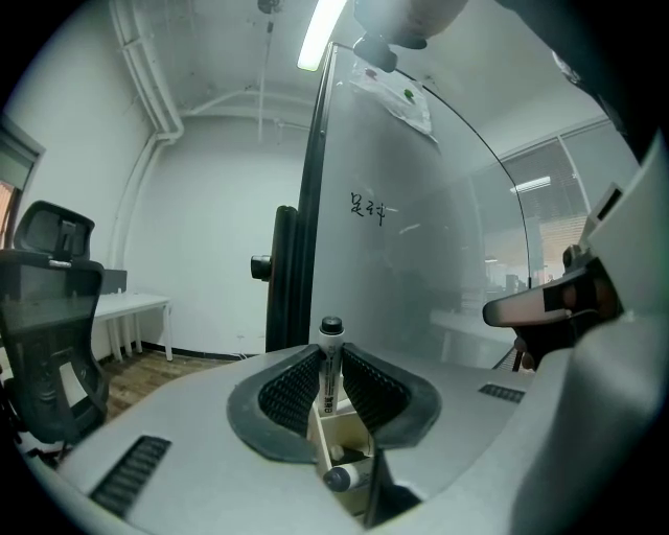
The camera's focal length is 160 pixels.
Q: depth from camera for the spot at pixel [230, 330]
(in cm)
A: It's about 153.2 cm away.
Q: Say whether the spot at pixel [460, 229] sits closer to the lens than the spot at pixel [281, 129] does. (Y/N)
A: Y
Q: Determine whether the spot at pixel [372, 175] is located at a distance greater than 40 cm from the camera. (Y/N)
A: N
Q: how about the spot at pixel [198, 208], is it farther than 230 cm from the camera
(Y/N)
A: N
